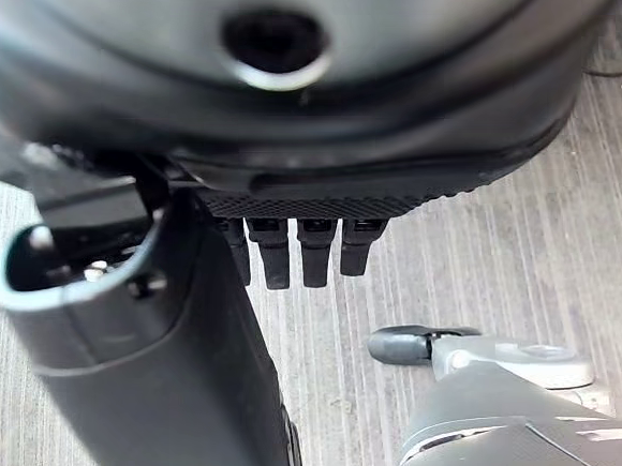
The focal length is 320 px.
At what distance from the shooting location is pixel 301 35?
4.7 cm

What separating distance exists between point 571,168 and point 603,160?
2.94 inches

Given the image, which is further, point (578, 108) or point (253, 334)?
point (578, 108)

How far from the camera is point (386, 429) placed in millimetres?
549

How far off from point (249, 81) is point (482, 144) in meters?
0.043

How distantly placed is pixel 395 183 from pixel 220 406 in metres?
0.056

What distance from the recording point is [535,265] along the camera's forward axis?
22.67 inches

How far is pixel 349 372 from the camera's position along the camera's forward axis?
1.889 feet

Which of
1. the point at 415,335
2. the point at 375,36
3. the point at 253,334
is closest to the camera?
the point at 375,36

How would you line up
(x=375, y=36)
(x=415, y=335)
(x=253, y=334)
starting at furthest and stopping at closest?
(x=415, y=335)
(x=253, y=334)
(x=375, y=36)

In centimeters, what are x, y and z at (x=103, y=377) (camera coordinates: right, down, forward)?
(-3.2, 2.3, 4.9)

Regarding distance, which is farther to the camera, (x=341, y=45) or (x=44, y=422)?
(x=44, y=422)

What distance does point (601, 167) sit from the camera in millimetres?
614

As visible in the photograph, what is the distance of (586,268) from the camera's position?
568 mm

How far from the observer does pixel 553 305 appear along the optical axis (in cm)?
56.2

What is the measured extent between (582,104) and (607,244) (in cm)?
27.2

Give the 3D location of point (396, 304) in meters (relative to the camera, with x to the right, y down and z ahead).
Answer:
(0.155, 0.132, 0.589)

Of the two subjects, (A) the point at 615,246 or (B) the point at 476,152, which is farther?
(A) the point at 615,246

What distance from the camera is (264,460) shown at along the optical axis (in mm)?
70

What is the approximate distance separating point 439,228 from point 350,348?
0.905 feet

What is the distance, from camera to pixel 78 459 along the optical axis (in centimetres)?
57.3

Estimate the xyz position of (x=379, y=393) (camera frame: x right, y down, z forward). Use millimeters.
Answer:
(120, 285, 561)
